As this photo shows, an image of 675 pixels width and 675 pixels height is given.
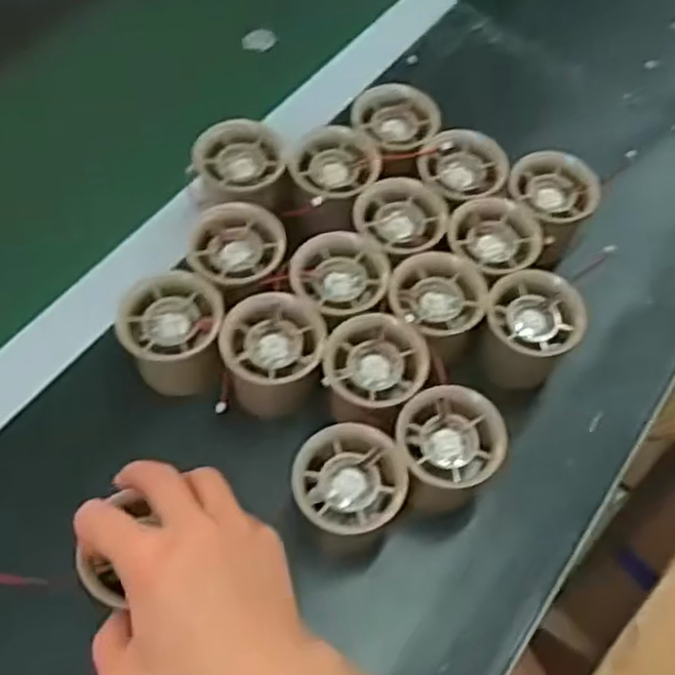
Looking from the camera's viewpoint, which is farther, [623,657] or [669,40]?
[669,40]

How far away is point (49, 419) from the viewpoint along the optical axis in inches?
18.25

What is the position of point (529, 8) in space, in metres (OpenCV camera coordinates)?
(0.165, -0.279, 0.653)

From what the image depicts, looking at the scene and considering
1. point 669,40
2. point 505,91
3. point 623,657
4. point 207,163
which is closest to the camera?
point 623,657

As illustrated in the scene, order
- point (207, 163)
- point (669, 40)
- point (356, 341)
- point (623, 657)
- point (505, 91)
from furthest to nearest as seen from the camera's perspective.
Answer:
point (669, 40) > point (505, 91) > point (207, 163) > point (356, 341) > point (623, 657)

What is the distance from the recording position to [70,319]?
495 mm

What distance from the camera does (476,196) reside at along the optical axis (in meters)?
0.481

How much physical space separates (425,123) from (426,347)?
177mm

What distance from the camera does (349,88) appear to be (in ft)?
1.958

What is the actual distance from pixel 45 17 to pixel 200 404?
379 millimetres

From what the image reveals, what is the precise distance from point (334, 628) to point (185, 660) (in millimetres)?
123

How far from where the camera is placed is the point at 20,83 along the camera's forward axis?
64.2cm

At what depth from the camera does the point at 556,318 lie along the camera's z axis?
0.449 metres

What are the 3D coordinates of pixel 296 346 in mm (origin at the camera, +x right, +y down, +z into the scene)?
(-21, 5, 437)

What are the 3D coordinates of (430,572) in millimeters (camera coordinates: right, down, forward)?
(53, 132, 429)

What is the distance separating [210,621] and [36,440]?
0.202 meters

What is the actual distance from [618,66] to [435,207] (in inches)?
10.43

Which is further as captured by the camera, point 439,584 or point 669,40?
point 669,40

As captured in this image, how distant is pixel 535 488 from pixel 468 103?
29.4cm

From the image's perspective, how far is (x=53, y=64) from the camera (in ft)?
2.152

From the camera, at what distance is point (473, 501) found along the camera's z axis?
1.471 feet

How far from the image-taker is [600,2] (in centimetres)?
66.3

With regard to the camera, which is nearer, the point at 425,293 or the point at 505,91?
the point at 425,293
